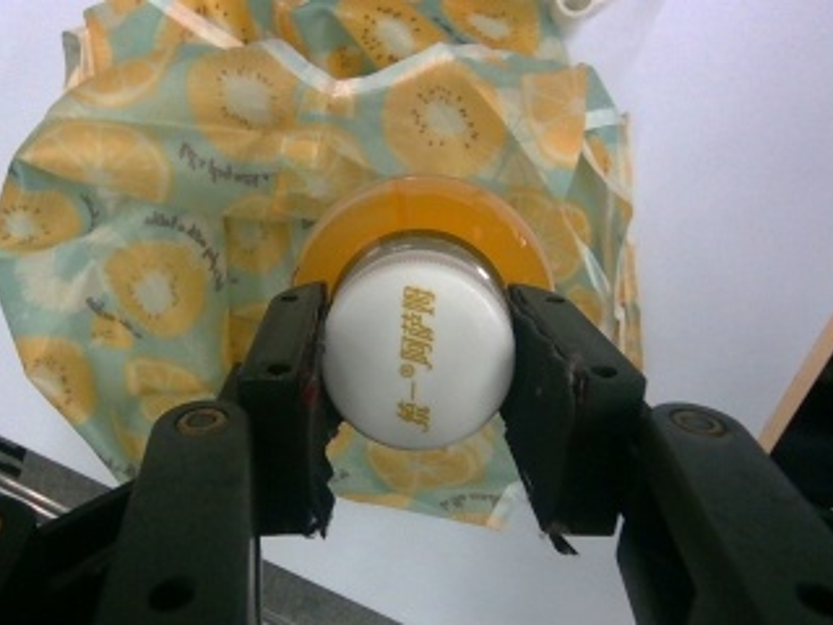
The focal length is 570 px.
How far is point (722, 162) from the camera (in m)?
0.273
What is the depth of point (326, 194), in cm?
23.5
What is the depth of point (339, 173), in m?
0.230
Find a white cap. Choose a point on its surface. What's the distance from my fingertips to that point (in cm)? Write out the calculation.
Where the fingertips would meet: pixel (412, 350), depth: about 11.4 cm
White cap: pixel (420, 337), depth: about 9.2 cm
Ahead = object depth - fingertip depth = 9.2 - 11.4 = -2.2 cm
Right of the fingertips: about 0.0 cm
Down from the fingertips: about -0.4 cm
Straight-line distance = sqrt(ahead^2 + right^2 + down^2) = sqrt((-2.2)^2 + 0.0^2 + (-0.4)^2) = 2.2 cm
